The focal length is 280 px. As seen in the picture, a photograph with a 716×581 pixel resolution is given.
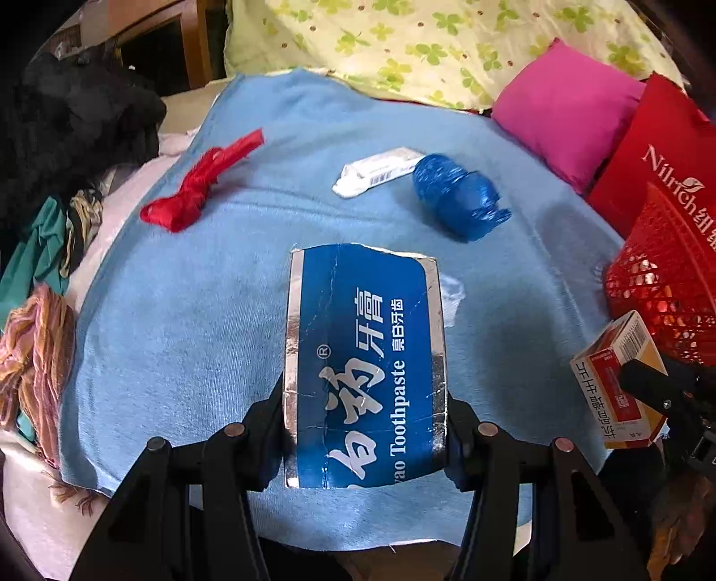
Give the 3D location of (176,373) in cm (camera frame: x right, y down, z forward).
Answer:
(-14.2, 5.2, 17.7)

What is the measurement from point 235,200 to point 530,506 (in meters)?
0.41

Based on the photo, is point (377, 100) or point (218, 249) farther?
point (377, 100)

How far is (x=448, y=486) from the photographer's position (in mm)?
141

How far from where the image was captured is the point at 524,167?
1.211 ft

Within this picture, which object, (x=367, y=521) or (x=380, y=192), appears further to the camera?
(x=380, y=192)

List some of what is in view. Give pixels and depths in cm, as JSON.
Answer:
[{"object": "blue bag", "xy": [457, 197], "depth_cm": 21.8}, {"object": "blue blanket", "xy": [188, 313], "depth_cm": 20.1}, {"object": "blue toothpaste box", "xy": [365, 358], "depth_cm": 8.9}]

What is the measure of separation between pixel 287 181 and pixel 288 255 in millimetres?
127

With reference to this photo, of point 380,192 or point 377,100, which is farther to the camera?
point 377,100

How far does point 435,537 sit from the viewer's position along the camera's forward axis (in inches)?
5.44

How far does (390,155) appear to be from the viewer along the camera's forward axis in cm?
30.5

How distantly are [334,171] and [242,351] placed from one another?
0.814 ft

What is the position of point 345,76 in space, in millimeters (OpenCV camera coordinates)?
(-31, -578, 508)

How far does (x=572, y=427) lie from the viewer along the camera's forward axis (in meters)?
0.16

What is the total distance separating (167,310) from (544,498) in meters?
0.27

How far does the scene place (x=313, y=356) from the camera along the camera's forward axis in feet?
0.29

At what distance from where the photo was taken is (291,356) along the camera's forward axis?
0.295ft

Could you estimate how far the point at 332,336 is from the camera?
9.1 centimetres
